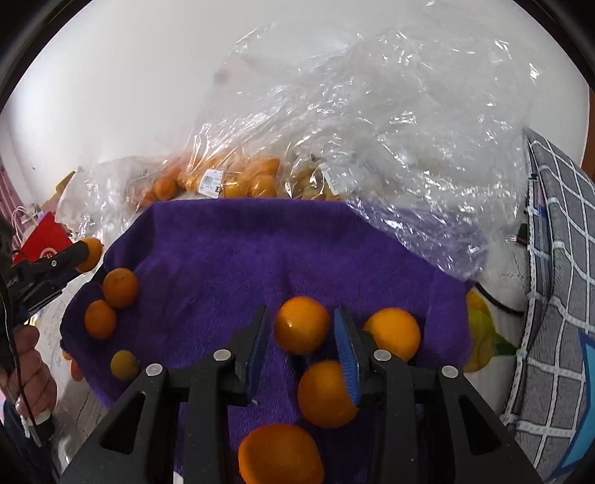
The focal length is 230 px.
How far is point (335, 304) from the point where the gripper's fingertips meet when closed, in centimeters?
3.2

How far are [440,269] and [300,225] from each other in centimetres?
11.6

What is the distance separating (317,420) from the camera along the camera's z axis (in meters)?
0.086

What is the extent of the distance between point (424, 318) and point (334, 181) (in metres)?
0.141

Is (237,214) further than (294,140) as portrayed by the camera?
No

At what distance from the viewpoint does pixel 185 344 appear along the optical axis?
14.7 cm

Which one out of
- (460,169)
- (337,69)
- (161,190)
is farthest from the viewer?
(161,190)

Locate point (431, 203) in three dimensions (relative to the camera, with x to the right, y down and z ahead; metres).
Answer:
(0.095, -0.037, 0.146)

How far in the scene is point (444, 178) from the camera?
14.5 centimetres

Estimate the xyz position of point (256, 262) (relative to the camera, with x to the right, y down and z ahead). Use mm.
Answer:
(-39, 7, 194)

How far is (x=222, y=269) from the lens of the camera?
0.196m

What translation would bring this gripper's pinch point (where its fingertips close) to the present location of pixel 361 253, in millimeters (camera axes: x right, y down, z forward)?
(44, -36, 41)

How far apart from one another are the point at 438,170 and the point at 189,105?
409 millimetres

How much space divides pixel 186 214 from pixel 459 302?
0.862 feet

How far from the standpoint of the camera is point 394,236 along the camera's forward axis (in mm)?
147

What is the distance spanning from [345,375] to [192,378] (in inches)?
2.33

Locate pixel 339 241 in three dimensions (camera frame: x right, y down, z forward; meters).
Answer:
(0.030, -0.009, 0.181)

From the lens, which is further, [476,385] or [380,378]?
[476,385]

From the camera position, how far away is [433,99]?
0.123m

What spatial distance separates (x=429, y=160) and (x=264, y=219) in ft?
0.497

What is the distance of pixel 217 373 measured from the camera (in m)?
0.066

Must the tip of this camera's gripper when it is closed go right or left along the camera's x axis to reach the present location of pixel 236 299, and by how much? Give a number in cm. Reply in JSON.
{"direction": "left", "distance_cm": 5.2}

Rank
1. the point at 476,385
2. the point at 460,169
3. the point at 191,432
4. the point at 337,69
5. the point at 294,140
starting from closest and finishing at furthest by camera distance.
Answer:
the point at 191,432 < the point at 476,385 < the point at 460,169 < the point at 337,69 < the point at 294,140

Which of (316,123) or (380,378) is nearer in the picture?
(380,378)

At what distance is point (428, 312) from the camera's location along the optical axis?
0.378ft

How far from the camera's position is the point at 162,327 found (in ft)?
0.523

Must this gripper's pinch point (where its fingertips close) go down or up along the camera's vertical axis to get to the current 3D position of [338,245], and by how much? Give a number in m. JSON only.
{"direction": "up", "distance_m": 0.043}
